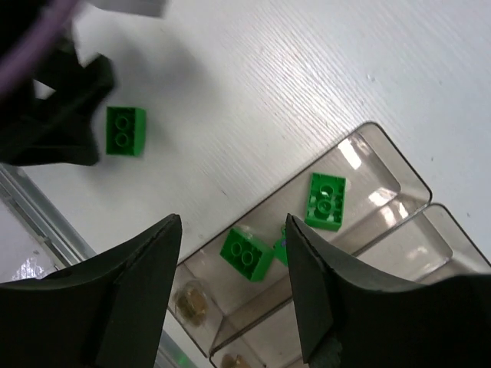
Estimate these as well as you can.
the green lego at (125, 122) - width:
4 cm
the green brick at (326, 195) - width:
3 cm
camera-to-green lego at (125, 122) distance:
30 cm
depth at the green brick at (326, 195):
27 cm
